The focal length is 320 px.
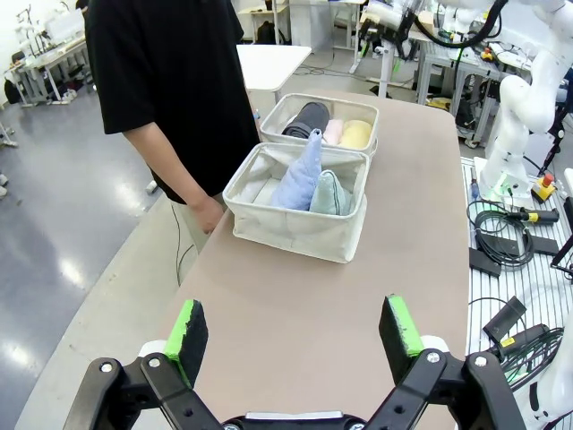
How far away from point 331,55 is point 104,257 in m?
3.46

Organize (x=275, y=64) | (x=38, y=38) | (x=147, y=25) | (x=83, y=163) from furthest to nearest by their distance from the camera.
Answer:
(x=38, y=38) > (x=83, y=163) > (x=275, y=64) > (x=147, y=25)

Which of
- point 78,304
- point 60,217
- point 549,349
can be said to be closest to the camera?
point 549,349

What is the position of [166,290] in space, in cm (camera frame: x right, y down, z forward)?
(-64.6, 38.9, 165.8)

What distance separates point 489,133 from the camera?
90.33 inches

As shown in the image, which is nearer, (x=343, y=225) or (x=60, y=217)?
(x=343, y=225)

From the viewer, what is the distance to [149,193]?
221.1cm

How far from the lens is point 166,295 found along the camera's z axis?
5.386ft

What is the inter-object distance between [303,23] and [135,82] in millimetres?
3518

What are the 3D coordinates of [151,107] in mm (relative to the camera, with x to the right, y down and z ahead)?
(-282, -237, 622)

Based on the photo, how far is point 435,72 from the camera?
8.575ft

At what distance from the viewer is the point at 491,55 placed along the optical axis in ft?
6.06

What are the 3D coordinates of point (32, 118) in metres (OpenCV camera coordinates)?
(-3.613, -1.436, 3.483)

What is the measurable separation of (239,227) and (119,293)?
1.31 m

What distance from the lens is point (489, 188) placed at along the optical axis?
978 mm

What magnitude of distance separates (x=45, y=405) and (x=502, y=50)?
12.253 feet

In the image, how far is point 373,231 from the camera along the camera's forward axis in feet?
2.40

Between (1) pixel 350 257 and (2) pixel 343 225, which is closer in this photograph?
(2) pixel 343 225

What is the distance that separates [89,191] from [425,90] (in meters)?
2.74

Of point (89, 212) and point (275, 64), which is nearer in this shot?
point (275, 64)

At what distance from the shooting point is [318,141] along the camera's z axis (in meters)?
0.69

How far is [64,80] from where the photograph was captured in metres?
3.83

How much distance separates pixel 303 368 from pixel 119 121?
590 mm
